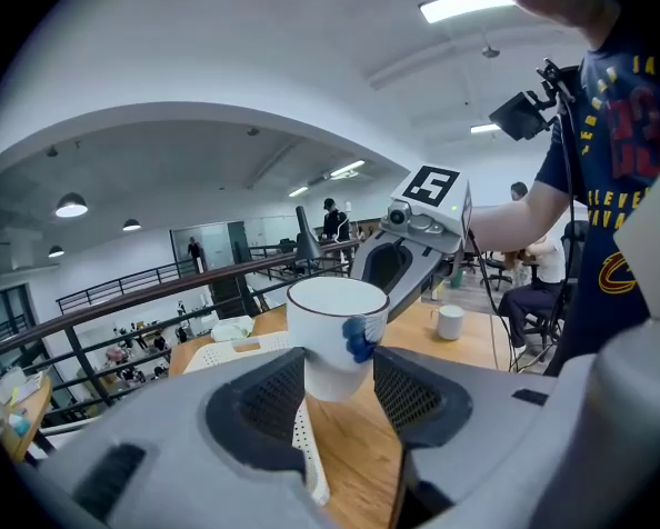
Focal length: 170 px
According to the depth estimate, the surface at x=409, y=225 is 0.176m from the camera.
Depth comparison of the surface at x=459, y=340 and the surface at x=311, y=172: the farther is the surface at x=311, y=172.
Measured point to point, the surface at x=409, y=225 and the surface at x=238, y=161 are 5.214m apart.
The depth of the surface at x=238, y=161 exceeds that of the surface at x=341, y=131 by 2.257m.
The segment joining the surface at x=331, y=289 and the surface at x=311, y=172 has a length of 6.130m.
